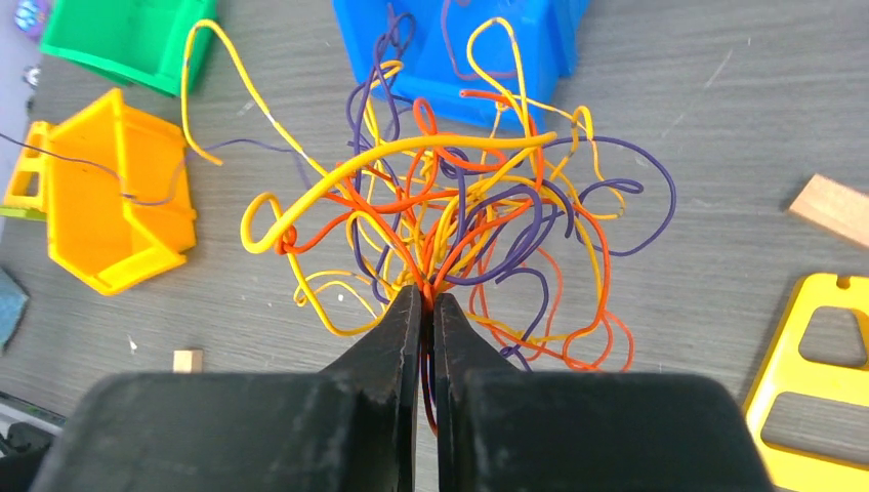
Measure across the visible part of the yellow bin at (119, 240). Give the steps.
True size ≈ 18.6 cm
Edges: (71, 117), (141, 281)
Apparent size = sqrt((141 - 71)^2 + (281 - 117)^2) = 178 px
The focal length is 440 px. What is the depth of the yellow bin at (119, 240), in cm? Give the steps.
Distance = focal length * true size / apparent size = 440 * 18.6 / 178 = 46.0 cm
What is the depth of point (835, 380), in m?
0.25
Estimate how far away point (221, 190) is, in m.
0.47
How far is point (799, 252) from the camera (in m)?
0.27
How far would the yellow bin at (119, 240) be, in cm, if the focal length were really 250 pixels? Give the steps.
Distance = focal length * true size / apparent size = 250 * 18.6 / 178 = 26.1 cm
